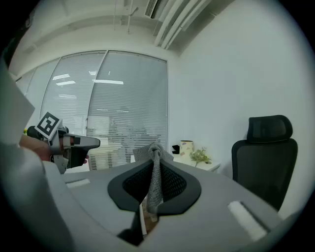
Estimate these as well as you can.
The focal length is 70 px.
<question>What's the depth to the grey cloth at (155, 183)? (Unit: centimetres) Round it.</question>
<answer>Around 8 cm.</answer>
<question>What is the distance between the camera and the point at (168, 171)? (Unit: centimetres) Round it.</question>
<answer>I'd estimate 8 cm.</answer>
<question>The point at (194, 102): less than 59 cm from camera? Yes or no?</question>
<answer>No</answer>
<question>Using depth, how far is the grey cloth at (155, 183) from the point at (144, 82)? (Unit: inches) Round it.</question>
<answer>Close to 46 in.</answer>
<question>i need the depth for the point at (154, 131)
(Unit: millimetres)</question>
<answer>I'd say 1019 mm.</answer>
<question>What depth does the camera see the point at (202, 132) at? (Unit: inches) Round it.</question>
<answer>It's 31 in away.</answer>
